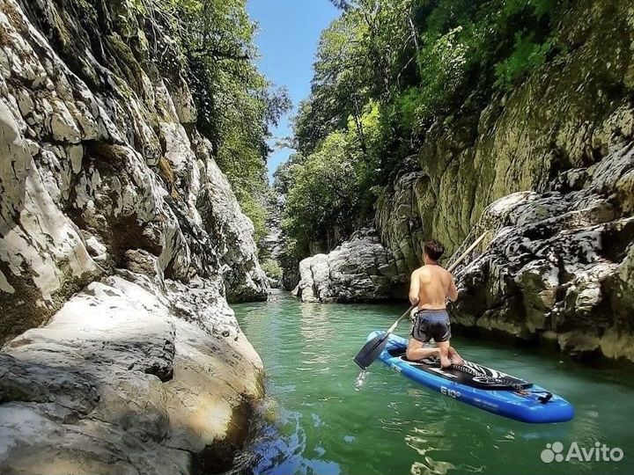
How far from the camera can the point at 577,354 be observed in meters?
5.05

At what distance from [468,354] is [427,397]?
2.26m

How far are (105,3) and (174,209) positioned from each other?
388 cm

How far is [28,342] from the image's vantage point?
266cm

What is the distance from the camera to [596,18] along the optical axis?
7199 millimetres

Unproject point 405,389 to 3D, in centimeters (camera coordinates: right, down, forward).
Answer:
(99, 169, 455)

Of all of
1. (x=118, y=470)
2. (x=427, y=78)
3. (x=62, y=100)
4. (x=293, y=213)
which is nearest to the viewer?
(x=118, y=470)

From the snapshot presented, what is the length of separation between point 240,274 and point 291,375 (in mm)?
12369

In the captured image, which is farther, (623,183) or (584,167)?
(584,167)

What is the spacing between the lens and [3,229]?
287 cm

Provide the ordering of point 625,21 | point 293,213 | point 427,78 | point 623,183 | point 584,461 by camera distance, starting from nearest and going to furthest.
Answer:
1. point 584,461
2. point 623,183
3. point 625,21
4. point 427,78
5. point 293,213

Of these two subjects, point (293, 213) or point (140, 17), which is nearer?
point (140, 17)

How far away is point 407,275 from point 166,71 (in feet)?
35.4

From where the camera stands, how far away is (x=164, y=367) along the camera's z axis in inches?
116

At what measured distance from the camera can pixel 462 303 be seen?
721 cm

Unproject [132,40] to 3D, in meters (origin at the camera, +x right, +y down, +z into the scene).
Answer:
(-3.47, -3.70, 7.70)

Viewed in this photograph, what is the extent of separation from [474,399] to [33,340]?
3622 mm

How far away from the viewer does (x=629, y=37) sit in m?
6.36

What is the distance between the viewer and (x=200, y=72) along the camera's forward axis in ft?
47.5

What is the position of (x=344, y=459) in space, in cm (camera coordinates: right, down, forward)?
(19, 155, 285)

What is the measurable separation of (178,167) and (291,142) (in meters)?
29.0

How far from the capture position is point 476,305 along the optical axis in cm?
700

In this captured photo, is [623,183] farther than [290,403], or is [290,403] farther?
[623,183]
